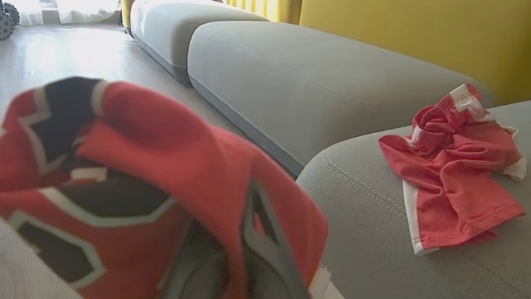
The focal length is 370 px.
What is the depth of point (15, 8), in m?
3.205
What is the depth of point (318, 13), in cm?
184.2
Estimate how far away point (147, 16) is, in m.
2.377
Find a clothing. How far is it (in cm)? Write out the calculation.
Position in the image: (459, 148)
Edge pixels: (403, 186), (516, 149)
Size in the image = √((516 − 403)² + (186 − 149)²) = 119 px
Physical size ≈ 15.3 cm
Depth = focal length × physical size ÷ size in the image = 370 × 15.3 ÷ 119 = 47.6 cm
